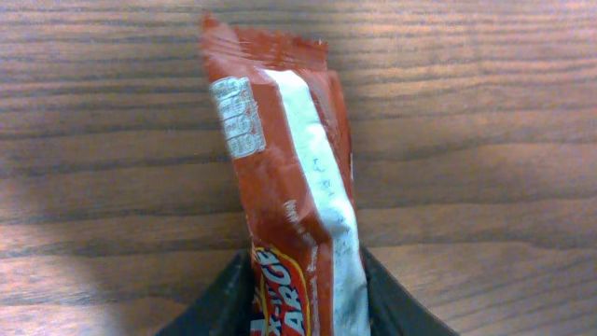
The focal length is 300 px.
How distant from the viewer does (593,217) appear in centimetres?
13.5

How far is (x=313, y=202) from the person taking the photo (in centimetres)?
7.4

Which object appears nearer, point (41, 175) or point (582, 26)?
point (41, 175)

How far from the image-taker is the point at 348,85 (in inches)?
4.93

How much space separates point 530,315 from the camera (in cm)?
11.9

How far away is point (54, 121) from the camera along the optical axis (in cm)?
10.1

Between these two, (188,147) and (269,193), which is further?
(188,147)

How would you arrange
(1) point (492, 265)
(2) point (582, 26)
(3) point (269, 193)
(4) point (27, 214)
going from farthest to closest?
(2) point (582, 26)
(1) point (492, 265)
(4) point (27, 214)
(3) point (269, 193)

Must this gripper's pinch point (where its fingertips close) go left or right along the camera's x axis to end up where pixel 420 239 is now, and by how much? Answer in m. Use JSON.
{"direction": "right", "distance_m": 0.048}

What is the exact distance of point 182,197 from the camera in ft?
0.340

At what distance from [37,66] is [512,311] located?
7.78 inches

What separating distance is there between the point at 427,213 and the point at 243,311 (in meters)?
0.082

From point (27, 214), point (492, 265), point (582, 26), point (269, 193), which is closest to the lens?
point (269, 193)

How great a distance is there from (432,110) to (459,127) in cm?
1.4

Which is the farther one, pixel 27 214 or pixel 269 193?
pixel 27 214

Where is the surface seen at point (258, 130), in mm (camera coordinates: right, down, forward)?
(-9, -9, 73)

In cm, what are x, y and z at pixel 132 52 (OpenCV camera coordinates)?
(-6.0, -4.2, 11.1)

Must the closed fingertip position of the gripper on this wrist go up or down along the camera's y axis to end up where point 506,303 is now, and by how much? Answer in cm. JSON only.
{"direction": "down", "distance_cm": 1.9}

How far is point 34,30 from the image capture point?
106mm

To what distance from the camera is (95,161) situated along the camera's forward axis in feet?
0.331

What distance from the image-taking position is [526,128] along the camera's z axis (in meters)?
0.138

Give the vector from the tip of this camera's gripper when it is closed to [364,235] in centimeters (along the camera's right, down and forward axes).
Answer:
(2.6, -0.9, 1.8)

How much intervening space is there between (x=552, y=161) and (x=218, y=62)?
15.2 centimetres

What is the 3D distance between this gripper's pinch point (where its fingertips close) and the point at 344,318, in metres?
0.023

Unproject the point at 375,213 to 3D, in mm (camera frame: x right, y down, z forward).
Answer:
(31, 18, 116)

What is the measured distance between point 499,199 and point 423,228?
0.039m
